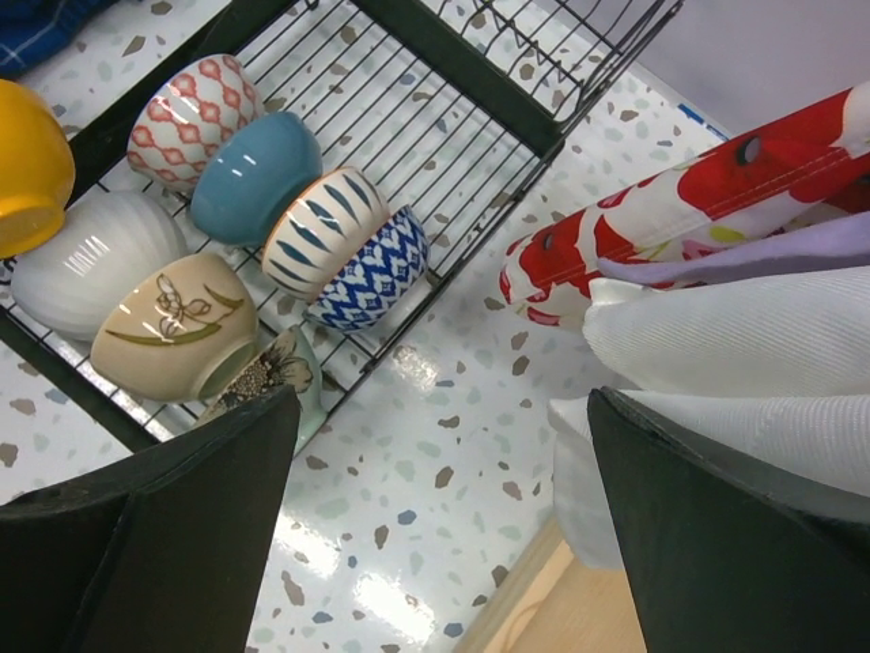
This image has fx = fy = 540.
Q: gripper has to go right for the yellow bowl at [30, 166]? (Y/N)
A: N
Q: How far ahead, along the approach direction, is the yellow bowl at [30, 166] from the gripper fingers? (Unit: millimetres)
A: 171 millimetres
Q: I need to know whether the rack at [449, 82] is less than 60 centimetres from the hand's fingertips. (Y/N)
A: Y
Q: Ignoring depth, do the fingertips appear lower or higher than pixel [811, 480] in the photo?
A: higher
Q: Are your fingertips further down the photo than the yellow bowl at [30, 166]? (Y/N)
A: Y
